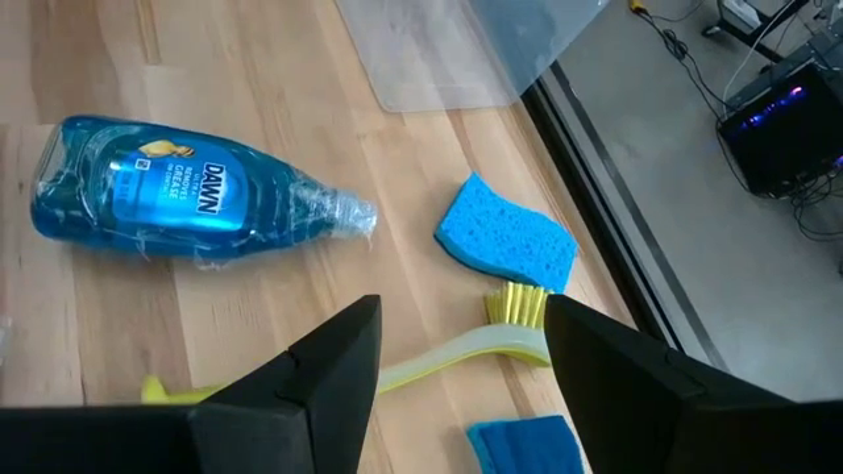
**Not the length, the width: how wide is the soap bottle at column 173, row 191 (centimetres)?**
7.1 centimetres

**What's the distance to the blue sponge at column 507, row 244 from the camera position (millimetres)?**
318 millimetres

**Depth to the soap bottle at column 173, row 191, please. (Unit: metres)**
0.215 metres

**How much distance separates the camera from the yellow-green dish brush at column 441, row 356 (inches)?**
10.1 inches

